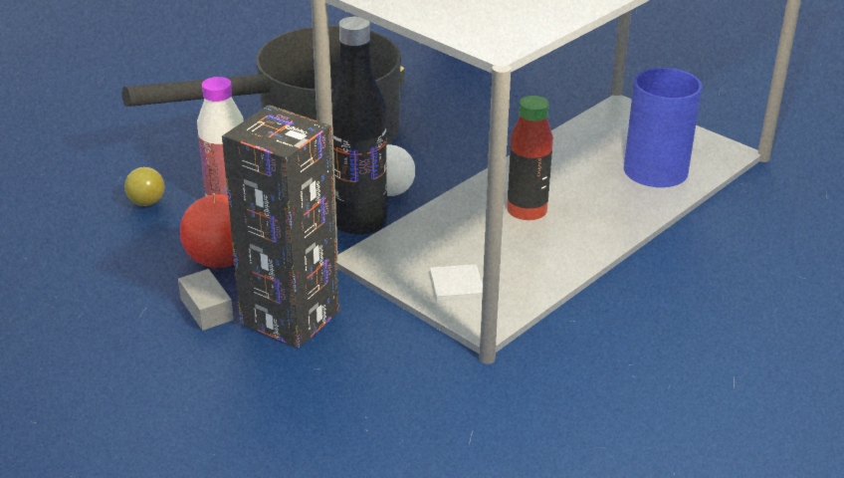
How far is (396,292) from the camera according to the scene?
3.960 ft

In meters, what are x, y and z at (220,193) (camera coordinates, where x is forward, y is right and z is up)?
(1.323, -0.218, 0.049)

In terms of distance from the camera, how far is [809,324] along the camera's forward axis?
1183mm

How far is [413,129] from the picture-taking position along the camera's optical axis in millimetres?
1485

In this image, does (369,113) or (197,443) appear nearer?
(197,443)

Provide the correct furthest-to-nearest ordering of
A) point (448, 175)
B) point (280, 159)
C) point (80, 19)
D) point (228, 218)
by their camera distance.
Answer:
1. point (80, 19)
2. point (448, 175)
3. point (228, 218)
4. point (280, 159)

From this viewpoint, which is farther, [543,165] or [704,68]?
[704,68]

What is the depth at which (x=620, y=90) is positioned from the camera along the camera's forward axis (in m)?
1.540

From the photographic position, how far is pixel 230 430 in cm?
105.8

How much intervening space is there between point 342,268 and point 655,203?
0.357 m

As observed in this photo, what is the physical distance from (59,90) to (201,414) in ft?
2.152

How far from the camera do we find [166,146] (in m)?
1.448

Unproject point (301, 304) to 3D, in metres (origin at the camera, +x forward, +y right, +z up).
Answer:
(1.125, -0.111, -0.060)

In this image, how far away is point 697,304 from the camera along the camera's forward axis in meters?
1.208

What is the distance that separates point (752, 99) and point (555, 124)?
26.7cm

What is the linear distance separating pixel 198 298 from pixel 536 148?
1.235ft

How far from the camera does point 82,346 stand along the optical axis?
1.149 m
